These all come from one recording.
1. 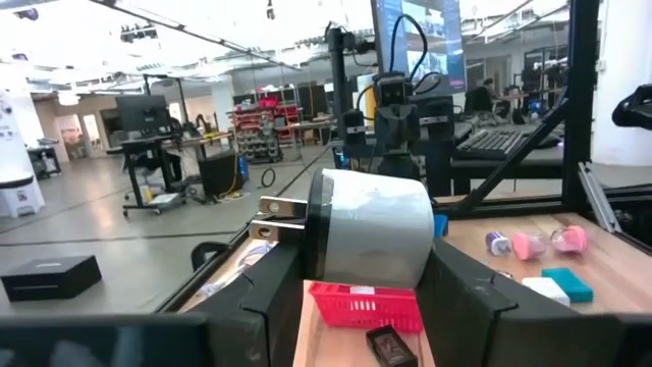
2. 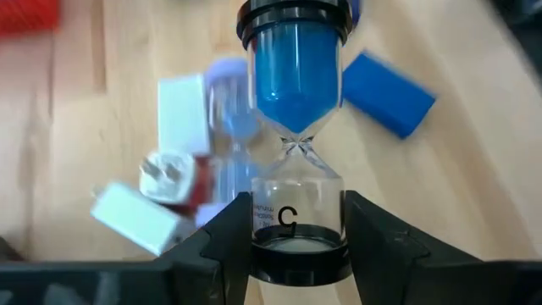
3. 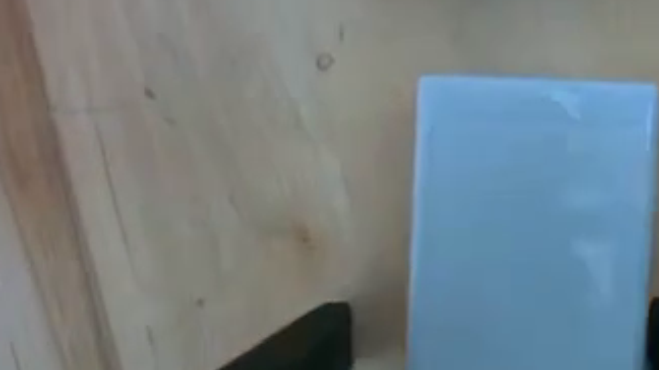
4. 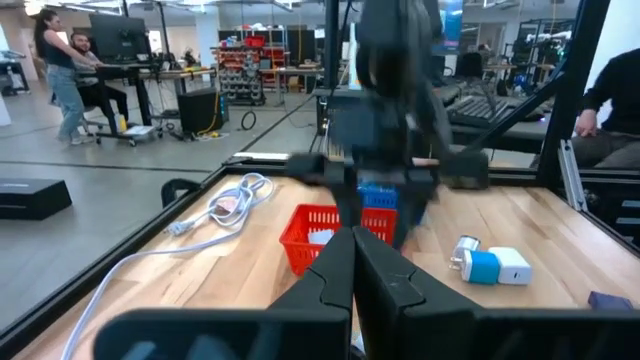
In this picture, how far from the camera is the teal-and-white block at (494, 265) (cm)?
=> 39.3
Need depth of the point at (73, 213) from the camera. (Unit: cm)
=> 236.1
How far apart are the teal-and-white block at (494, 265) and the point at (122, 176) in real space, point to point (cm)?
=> 335.5
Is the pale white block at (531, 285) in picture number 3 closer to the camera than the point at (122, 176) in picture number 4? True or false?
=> true
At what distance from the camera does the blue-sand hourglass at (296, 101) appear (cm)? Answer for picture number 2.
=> 9.2
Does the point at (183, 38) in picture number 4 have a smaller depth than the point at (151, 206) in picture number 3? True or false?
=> false
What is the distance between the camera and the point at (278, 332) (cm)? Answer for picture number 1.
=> 6.6
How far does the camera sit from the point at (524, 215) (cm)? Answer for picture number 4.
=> 56.5
